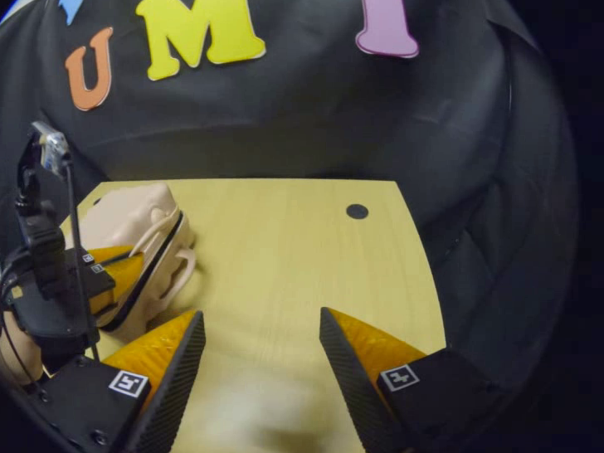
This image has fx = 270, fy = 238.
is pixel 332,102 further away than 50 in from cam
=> No.
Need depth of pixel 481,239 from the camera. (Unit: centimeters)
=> It's roughly 83.8 cm from the lens.
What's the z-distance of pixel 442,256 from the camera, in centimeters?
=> 99.4 cm from the camera.
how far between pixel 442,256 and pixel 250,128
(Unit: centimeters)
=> 88.4 cm
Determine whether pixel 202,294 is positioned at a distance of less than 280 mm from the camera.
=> No.
